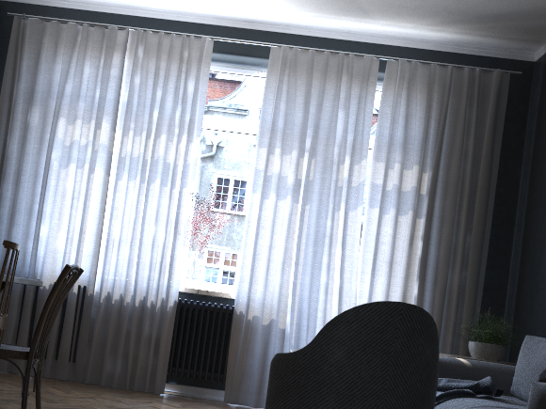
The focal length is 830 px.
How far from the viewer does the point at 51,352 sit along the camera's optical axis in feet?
20.3

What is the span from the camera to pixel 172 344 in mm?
6274

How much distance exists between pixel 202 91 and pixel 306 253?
1486 mm

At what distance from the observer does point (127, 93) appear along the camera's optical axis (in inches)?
256

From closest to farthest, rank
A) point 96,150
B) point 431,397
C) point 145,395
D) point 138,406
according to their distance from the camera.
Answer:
point 431,397 < point 138,406 < point 145,395 < point 96,150

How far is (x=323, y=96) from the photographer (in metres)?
6.52

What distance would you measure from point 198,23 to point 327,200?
1.78m

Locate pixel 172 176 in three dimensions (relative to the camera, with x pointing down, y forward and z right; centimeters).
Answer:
(-22, 637, -77)

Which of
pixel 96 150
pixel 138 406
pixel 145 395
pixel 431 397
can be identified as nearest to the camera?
pixel 431 397

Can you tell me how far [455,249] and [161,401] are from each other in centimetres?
248

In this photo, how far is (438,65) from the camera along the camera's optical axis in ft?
21.7

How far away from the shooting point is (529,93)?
22.3 feet

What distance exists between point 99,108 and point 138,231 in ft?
3.31

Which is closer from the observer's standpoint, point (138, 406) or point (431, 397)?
point (431, 397)

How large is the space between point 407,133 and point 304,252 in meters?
1.19

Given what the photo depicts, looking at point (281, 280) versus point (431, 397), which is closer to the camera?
point (431, 397)

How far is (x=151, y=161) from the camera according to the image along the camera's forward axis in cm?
638

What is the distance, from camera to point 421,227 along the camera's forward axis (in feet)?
21.0

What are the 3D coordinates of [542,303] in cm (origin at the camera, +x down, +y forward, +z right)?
(68, 582, 182)

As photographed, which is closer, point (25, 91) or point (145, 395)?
point (145, 395)

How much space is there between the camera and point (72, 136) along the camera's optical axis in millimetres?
6449

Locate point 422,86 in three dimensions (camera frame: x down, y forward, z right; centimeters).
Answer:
(-89, 659, 113)

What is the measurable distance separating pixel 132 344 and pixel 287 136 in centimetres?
197
